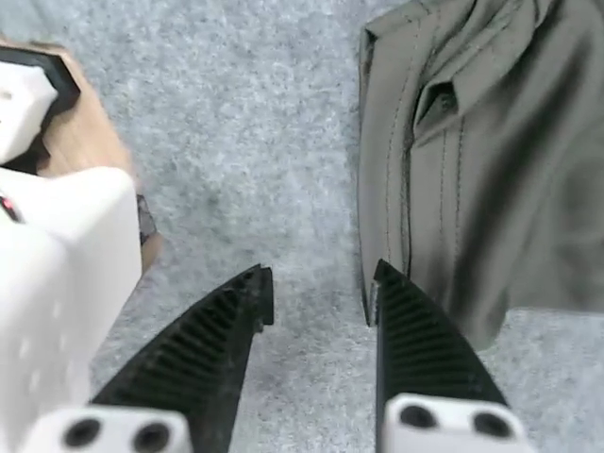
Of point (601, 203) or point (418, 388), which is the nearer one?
point (418, 388)

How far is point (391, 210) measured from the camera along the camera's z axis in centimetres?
16.2

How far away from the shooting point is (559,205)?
0.161 metres

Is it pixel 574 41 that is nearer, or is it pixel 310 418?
pixel 574 41

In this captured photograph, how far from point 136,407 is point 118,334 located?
11.4cm

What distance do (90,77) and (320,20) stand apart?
0.246 ft

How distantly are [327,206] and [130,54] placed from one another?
0.082 meters

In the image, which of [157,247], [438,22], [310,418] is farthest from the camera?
[310,418]

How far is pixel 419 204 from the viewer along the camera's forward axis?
0.529ft

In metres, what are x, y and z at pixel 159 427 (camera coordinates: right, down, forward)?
(-0.023, 0.035, 0.073)

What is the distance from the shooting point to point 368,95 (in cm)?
14.1

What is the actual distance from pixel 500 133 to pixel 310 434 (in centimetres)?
16.6

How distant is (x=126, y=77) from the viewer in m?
0.138

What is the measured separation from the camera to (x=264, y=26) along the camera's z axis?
13.2 centimetres

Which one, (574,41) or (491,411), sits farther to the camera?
(574,41)

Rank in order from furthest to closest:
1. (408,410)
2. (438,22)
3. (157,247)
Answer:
(157,247) > (438,22) > (408,410)

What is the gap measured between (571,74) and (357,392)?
156 millimetres

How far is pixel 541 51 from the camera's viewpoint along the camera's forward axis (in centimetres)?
13.6

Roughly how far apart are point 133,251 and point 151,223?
0.032 m

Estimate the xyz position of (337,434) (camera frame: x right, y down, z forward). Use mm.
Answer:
(21, 108, 217)

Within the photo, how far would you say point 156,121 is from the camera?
0.143 meters

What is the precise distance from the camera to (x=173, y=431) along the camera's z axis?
0.072 meters

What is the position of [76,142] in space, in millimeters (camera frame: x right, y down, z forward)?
(-75, -27, 147)
